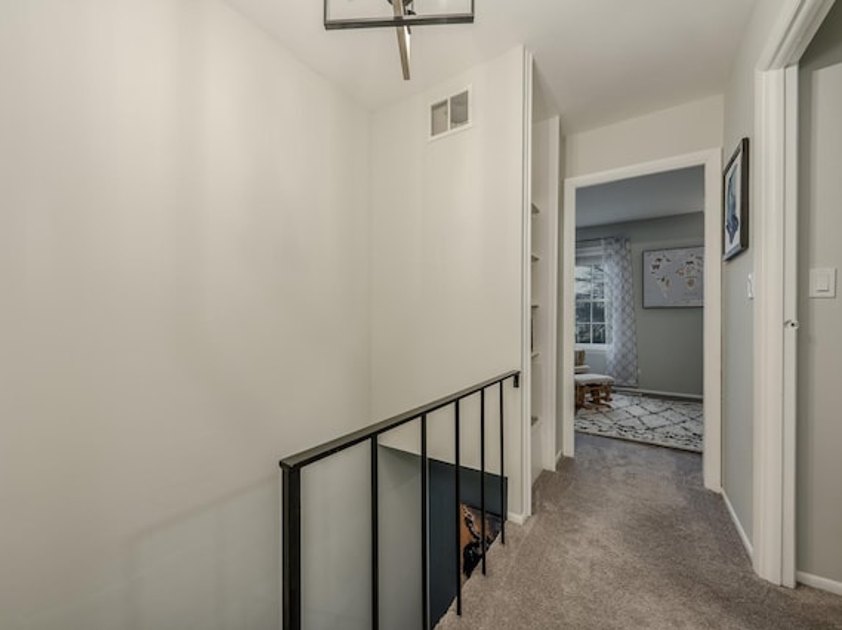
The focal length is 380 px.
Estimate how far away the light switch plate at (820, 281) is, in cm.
139.4
